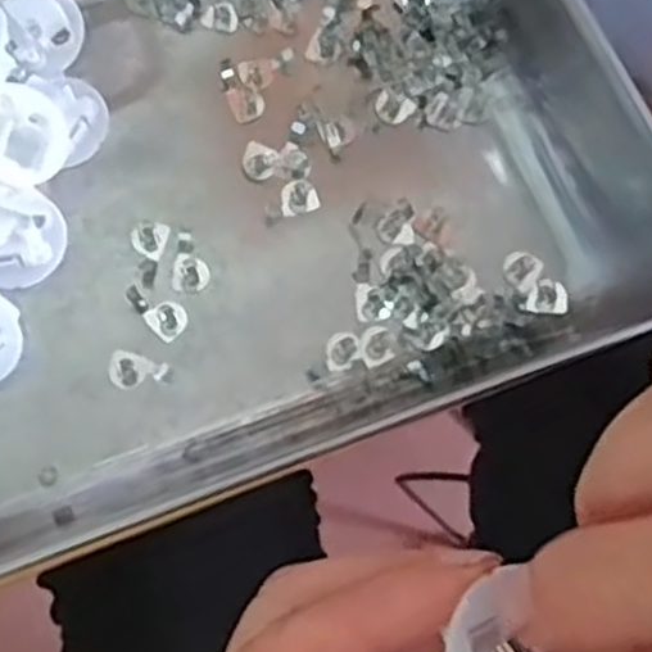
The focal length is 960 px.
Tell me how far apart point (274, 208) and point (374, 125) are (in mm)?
45

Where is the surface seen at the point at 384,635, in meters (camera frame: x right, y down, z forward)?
(0.010, 0.056, 0.184)

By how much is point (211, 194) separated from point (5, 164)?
0.215 ft

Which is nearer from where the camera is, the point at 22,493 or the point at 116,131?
the point at 22,493

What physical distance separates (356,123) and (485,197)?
4.9cm

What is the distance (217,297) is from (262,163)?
0.05 metres

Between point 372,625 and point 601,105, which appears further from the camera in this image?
point 601,105

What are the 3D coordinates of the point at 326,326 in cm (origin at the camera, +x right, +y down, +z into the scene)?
(0.0, 0.0, 29.9)

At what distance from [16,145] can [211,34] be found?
0.08 m

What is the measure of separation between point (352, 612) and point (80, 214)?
168 millimetres

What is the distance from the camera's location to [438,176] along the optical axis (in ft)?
1.04

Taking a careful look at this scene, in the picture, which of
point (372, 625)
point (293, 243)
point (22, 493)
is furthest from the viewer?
point (293, 243)

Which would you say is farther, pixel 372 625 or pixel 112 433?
pixel 112 433

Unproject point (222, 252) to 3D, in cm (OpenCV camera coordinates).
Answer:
(-3.3, -2.4, 30.3)

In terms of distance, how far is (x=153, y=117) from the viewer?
31.3cm

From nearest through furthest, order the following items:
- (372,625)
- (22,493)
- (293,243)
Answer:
1. (372,625)
2. (22,493)
3. (293,243)

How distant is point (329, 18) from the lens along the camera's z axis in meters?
0.32

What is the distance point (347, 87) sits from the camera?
0.32 meters

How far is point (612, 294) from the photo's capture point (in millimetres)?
296

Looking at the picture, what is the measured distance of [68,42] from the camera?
31.1 cm

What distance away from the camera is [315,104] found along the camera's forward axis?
31.6 cm

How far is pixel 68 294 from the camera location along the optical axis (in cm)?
29.4

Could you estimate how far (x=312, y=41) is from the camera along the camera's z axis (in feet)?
1.06
